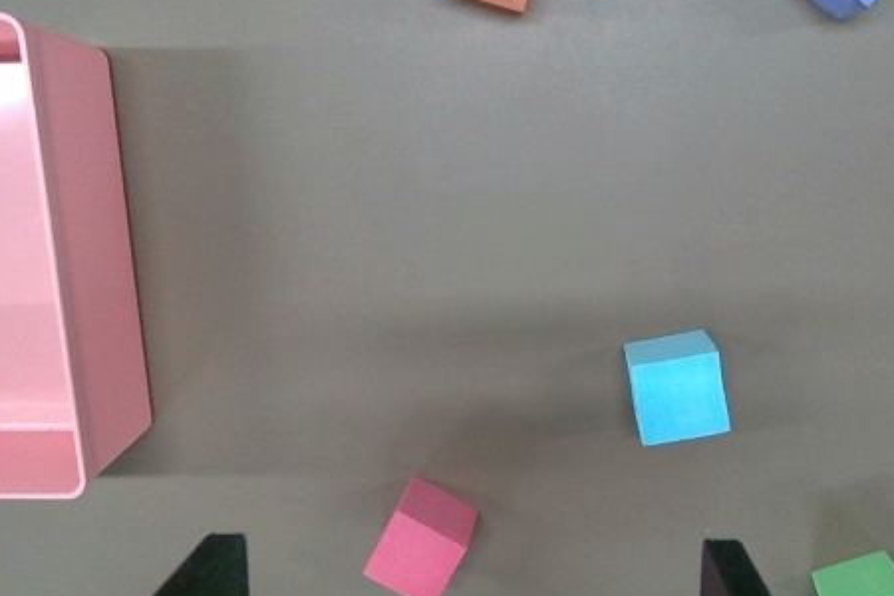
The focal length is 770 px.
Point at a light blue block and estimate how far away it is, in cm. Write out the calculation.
Position in the image: (676, 376)
Edge pixels: (669, 337), (686, 437)
Size in pixels = √((686 − 669)² + (437 − 337)²) = 101 px
Physical size ≈ 7.3 cm
Depth = focal length × physical size ÷ size in pixels = 770 × 7.3 ÷ 101 = 55.7 cm
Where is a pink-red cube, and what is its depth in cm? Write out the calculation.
Position in the image: (422, 549)
Edge pixels: (398, 593), (449, 495)
Size in pixels = √((449 − 398)² + (593 − 495)²) = 110 px
Physical size ≈ 8.0 cm
Depth = focal length × physical size ÷ size in pixels = 770 × 8.0 ÷ 110 = 56.0 cm
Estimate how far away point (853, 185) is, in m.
0.557
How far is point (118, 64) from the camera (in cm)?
57.3
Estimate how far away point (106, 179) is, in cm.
55.6
